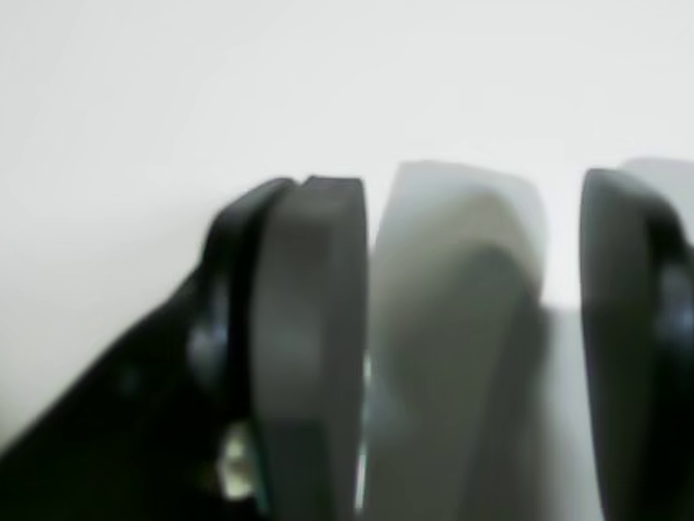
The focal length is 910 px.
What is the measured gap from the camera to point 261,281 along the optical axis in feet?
0.291

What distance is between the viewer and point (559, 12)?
0.455 feet

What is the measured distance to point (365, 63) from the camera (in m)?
0.150

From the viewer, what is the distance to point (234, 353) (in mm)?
89

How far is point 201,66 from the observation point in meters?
0.162

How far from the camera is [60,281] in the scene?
0.168 m
